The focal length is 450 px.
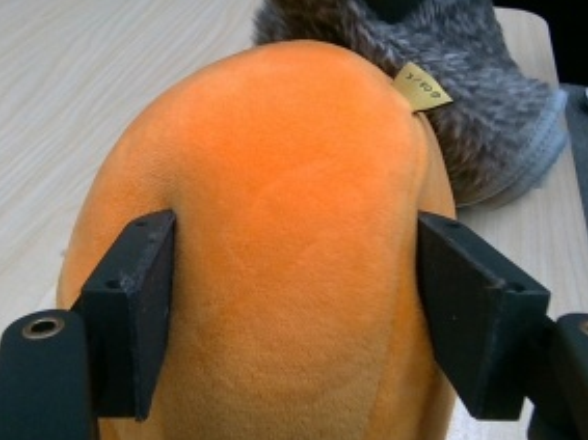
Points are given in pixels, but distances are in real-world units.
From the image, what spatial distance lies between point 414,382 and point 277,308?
0.027 metres

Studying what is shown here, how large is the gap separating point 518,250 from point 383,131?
0.540 ft

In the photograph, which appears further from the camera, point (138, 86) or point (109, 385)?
point (138, 86)

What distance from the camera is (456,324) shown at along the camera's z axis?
0.255 ft

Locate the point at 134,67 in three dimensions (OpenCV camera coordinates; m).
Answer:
(-0.121, -0.116, 0.329)

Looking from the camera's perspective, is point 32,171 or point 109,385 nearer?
point 109,385

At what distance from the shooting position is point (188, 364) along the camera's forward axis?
8.1 cm

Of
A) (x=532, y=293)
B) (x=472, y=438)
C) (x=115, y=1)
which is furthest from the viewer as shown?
(x=115, y=1)

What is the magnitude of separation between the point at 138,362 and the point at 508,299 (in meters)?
0.055

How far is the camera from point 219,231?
0.083 m

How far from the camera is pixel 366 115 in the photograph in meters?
0.087

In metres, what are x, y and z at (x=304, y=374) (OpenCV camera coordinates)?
(0.002, 0.026, 0.076)

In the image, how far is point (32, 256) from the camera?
0.681 feet

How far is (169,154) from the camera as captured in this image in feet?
0.290

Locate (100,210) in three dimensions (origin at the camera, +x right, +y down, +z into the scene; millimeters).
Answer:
(-42, -2, 93)

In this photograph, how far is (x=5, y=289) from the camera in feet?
0.638

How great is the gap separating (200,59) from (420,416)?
316 mm

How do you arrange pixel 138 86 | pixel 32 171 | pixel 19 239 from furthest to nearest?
pixel 138 86, pixel 32 171, pixel 19 239

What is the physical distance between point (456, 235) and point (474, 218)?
0.163m

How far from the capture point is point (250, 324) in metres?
0.079

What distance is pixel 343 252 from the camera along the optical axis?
0.261 feet

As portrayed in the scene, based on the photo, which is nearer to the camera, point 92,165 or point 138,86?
point 92,165

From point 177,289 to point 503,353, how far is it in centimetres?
5.6
